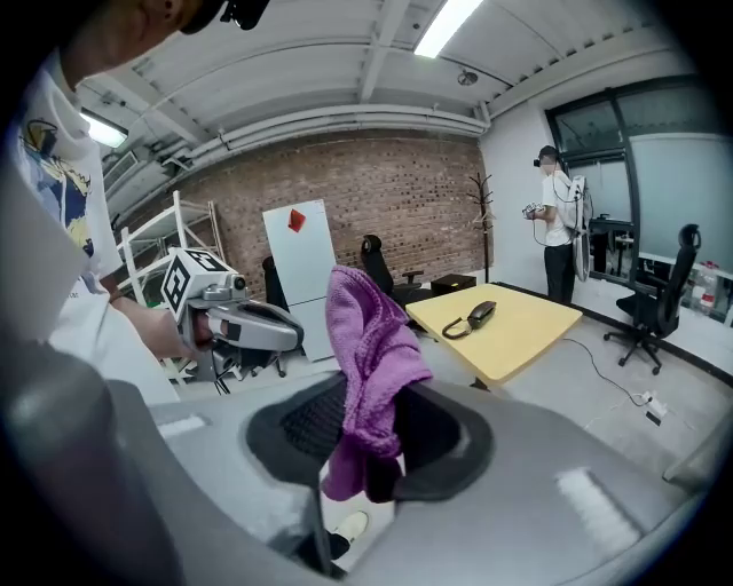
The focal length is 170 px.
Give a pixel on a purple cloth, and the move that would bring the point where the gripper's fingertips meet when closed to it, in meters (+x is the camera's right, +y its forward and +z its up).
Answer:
(364, 345), offset (0.004, -0.016, 0.024)

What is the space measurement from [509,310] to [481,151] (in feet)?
10.028

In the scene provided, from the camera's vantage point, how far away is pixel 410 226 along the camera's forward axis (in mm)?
2181

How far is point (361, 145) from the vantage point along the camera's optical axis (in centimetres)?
178.4

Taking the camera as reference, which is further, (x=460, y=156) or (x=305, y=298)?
(x=460, y=156)

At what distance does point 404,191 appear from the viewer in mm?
2048

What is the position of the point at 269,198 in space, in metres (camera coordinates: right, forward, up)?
(-1.202, 1.732, 1.106)

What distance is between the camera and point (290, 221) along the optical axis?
130.5cm

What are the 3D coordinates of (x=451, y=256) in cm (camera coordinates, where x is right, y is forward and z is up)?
(121.9, 242.5, 51.9)

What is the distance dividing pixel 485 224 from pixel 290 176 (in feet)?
8.237

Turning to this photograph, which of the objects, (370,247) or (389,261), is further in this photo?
(389,261)

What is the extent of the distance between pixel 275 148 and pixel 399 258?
2130mm

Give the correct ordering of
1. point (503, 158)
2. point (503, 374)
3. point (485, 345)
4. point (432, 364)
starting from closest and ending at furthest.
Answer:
point (503, 374), point (485, 345), point (432, 364), point (503, 158)

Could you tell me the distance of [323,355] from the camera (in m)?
1.679

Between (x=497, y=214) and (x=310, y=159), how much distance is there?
2865 millimetres

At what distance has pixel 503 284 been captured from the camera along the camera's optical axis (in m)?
2.551

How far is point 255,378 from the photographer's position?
1.542 meters

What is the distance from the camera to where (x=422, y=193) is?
6.882 ft
